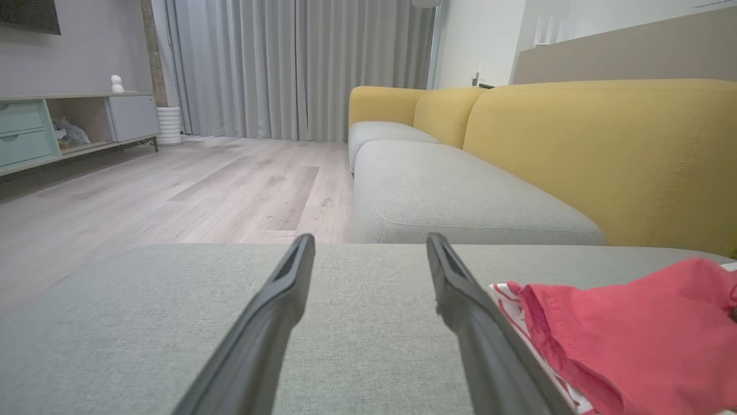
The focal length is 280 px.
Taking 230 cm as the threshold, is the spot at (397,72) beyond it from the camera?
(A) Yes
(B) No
(A) Yes

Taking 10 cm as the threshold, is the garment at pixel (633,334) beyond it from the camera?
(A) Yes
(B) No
(A) Yes

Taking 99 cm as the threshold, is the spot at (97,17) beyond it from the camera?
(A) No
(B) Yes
(B) Yes

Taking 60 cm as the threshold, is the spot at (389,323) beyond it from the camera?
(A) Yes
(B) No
(B) No

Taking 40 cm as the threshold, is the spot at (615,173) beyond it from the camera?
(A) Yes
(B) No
(A) Yes

